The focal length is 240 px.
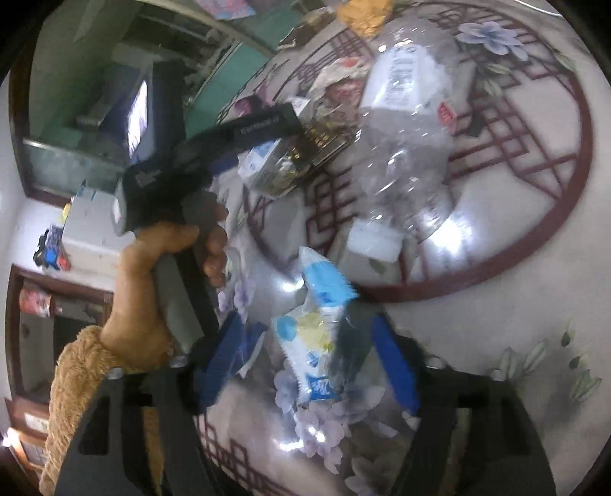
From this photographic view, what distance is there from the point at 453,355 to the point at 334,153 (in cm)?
18.3

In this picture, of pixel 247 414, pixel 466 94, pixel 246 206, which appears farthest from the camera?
pixel 246 206

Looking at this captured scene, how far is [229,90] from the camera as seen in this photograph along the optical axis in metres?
2.03

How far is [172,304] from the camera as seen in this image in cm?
13.4

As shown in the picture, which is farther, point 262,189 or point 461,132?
point 262,189

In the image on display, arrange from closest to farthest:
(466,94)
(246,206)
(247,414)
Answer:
(466,94), (247,414), (246,206)

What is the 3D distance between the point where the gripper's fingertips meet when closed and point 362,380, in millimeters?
59

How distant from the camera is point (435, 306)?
11.8 centimetres

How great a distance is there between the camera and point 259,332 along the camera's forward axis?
0.23 metres

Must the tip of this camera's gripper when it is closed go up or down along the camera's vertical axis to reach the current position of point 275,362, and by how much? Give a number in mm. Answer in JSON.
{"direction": "down", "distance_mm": 60}

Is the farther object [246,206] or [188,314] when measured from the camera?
[246,206]

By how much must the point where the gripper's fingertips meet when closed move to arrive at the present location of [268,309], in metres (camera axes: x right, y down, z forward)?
(-0.038, 0.014, 0.093)

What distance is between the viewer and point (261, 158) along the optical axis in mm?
221

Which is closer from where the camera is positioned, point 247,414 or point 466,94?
point 466,94

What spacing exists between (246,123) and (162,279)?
115 mm

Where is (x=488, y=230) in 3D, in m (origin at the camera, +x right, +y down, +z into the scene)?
(0.103, -0.015, 0.102)

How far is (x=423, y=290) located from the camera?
0.12 metres

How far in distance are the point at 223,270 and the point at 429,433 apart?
0.16m

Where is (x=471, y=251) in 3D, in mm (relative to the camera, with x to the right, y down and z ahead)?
(93, -3, 108)

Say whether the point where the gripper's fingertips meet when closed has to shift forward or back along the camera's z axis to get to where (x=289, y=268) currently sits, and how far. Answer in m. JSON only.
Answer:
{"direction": "forward", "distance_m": 0.083}

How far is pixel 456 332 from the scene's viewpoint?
10.5 centimetres

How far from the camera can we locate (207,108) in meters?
2.19

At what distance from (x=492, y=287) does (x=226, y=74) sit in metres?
2.79

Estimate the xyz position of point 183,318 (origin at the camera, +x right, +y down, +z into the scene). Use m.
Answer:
(-0.082, 0.041, 0.139)

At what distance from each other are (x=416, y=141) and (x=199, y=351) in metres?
0.14

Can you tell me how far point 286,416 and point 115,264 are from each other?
190.0 cm

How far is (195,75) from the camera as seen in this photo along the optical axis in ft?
6.76
